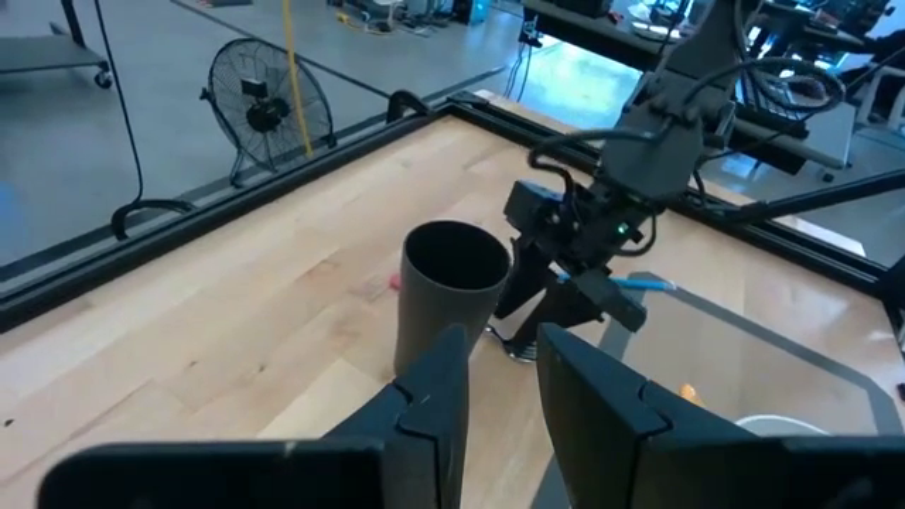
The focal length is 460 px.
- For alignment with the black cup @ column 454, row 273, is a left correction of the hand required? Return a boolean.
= True
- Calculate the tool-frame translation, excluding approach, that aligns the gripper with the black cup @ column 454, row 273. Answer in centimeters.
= 1.2 to the left, 7.6 down
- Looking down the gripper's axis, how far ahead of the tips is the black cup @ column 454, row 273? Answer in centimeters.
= 23.3
